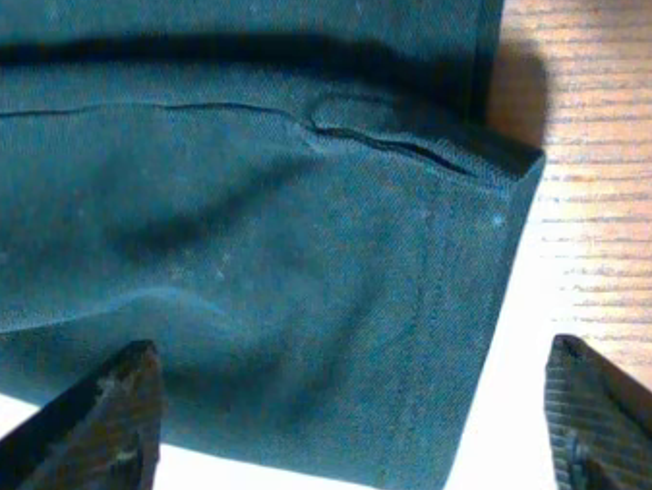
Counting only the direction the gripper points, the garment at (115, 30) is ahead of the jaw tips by 0.090m.
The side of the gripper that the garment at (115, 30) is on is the left.
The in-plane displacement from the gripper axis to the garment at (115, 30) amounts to 0.061m left and 0.034m up.
